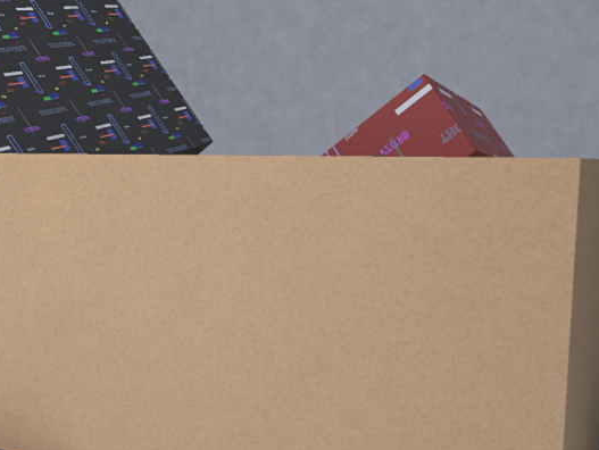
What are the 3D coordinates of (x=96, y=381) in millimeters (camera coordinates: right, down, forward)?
(-108, 83, 433)

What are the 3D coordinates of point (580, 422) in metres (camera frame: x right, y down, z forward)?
(0.130, 0.091, 0.386)

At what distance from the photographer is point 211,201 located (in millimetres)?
395

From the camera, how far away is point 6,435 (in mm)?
464

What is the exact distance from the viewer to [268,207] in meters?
0.38

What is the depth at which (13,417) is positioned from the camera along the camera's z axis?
461 millimetres

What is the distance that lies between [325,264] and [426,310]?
1.96 inches

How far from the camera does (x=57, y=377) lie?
0.45 meters

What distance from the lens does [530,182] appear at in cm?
33.3

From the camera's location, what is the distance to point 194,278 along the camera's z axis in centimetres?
40.2

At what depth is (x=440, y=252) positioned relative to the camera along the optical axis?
350mm

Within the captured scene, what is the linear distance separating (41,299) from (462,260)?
0.23 metres

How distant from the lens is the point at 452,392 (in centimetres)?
35.1

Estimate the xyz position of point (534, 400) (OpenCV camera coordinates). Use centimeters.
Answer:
(9.5, 7.1, 33.7)
